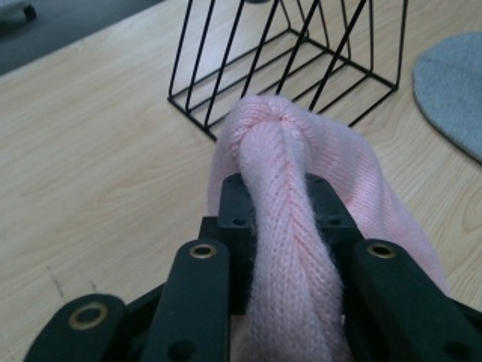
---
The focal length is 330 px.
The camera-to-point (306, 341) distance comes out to 2.7 inches.
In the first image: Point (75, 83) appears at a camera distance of 14.7 inches.
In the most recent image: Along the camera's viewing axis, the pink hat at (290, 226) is 3.2 inches out.
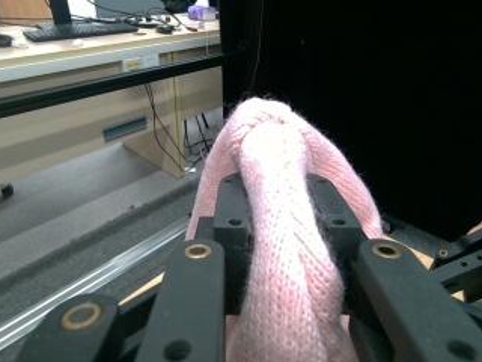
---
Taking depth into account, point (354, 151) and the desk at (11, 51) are 50.7 inches apart.
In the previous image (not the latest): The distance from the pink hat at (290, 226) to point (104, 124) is 12.0 inches.
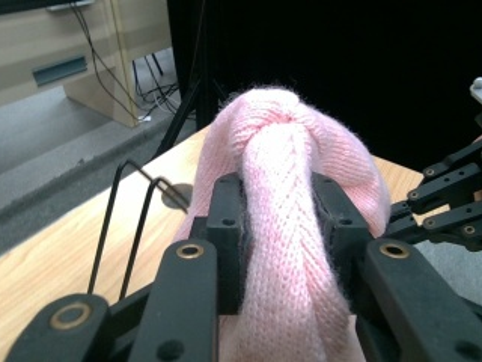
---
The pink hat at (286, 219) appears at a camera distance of 3.3 inches.
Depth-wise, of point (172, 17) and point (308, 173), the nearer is point (308, 173).
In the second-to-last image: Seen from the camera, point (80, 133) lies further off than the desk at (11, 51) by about 8.6 inches.
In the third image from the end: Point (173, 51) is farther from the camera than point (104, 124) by 2.6 inches.
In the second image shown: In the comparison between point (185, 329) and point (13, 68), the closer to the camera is point (185, 329).
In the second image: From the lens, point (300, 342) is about 2.8 inches away.
